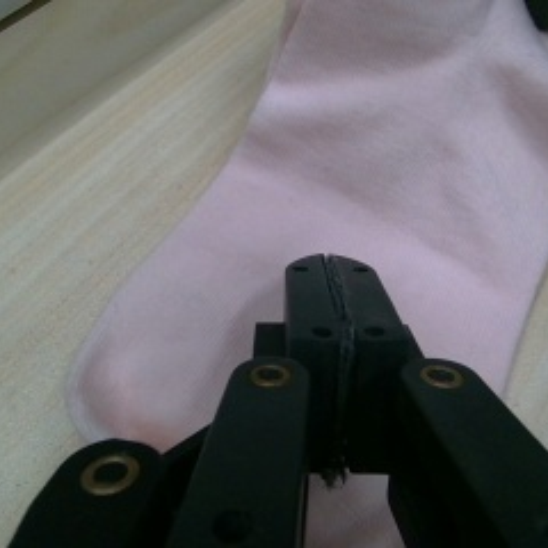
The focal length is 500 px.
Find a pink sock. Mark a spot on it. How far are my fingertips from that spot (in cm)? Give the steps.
Where the fingertips would meet: at (328, 302), depth ≈ 11.2 cm
Pink sock: at (439, 115), depth ≈ 12.4 cm
Forward = object depth − fingertip depth = 12.4 − 11.2 = 1.2 cm
Right of the fingertips ≈ 2.9 cm
Down from the fingertips ≈ -4.6 cm
Distance = √(forward² + right² + down²) = √(1.2² + 2.9² + (-4.6)²) = 5.6 cm
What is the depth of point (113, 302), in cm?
11.4
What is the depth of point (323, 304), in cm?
8.1
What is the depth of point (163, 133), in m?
0.135
